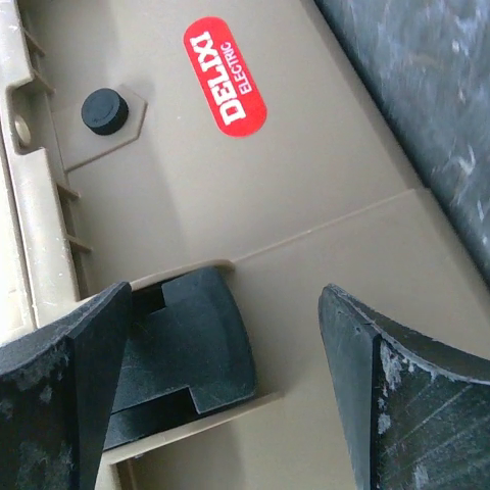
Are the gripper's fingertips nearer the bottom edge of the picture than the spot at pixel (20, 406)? No.
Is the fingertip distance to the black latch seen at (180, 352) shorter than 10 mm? No
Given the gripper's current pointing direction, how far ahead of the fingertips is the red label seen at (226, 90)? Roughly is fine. 121 mm or so.
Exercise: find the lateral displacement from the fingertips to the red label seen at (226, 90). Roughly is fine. I'd say 2 mm right.
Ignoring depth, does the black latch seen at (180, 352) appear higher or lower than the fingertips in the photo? In the photo, the black latch seen at (180, 352) appears lower than the fingertips.
